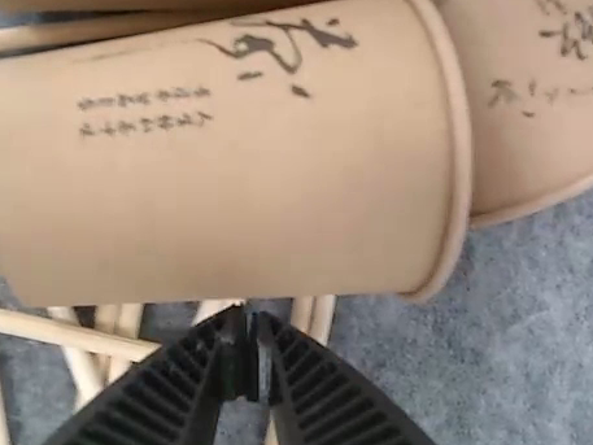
- the spot at column 14, row 378 depth estimate: 149 millimeters
- closer: the spot at column 72, row 279 or the spot at column 78, row 21: The spot at column 72, row 279
- the spot at column 16, row 372 distance from viewpoint: 149 millimeters
- the spot at column 72, row 279 distance from the spot at column 14, row 378: 54 millimeters
